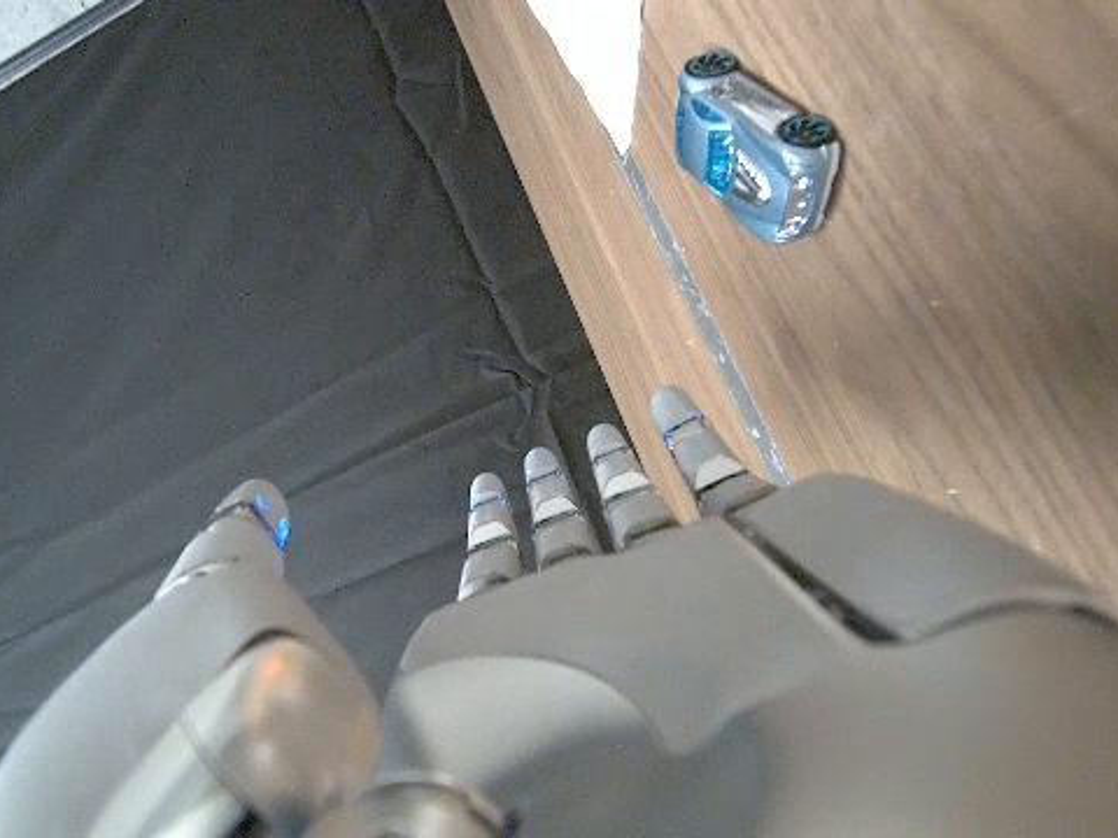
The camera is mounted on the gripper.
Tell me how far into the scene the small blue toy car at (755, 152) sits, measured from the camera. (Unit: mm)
Roughly 165 mm from the viewpoint.
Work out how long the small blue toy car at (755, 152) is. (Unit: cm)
Looks like 6.4 cm.
